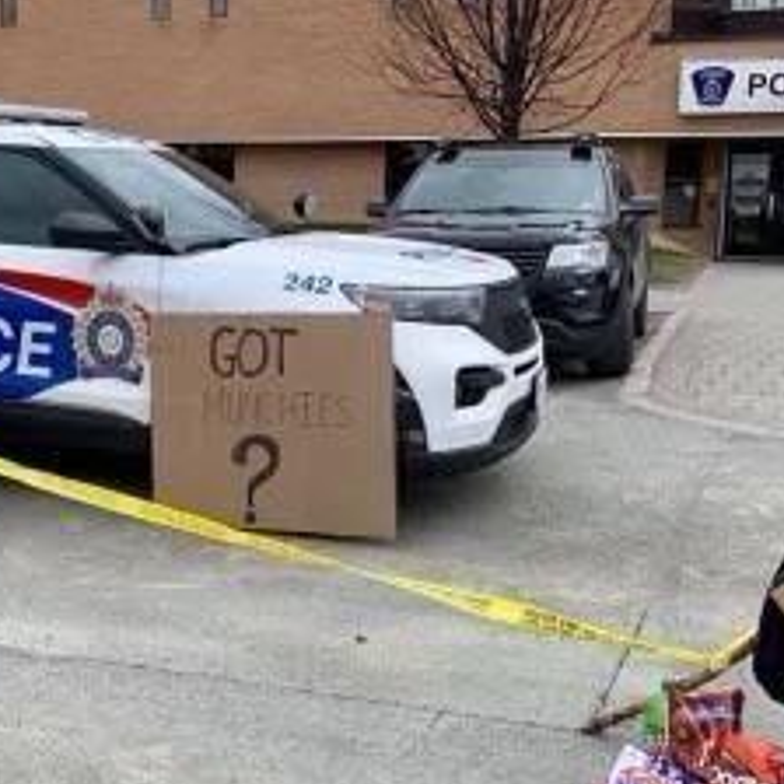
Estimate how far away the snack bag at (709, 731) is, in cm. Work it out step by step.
Edges: (703, 688), (703, 774)
True size: about 20.2 cm
Apparent size = 774 - 688 = 86 px
Focal length: about 1590 px
Distance = focal length * true size / apparent size = 1590 * 20.2 / 86 = 373.5 cm
